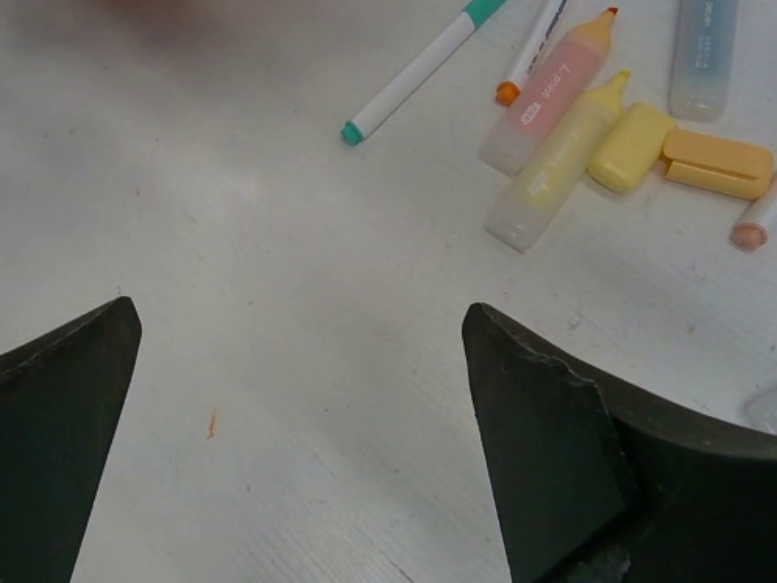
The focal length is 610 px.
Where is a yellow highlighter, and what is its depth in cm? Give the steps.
Position in the image: (548, 178)
Endpoints: (502, 240), (626, 72)
Size in pixels = √((626 - 502)² + (240 - 72)²) = 209 px
Real size ≈ 10.4 cm
Depth = focal length × real size / size in pixels = 610 × 10.4 / 209 = 30.4 cm
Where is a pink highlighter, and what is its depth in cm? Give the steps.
Position in the image: (576, 61)
Endpoints: (490, 166), (616, 9)
Size in pixels = √((616 - 490)² + (166 - 9)²) = 201 px
Real size ≈ 10.4 cm
Depth = focal length × real size / size in pixels = 610 × 10.4 / 201 = 31.6 cm
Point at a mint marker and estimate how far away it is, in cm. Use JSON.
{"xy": [358, 130], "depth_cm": 31.4}
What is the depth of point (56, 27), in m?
0.400
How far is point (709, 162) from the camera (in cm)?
26.4
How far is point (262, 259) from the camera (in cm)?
31.2
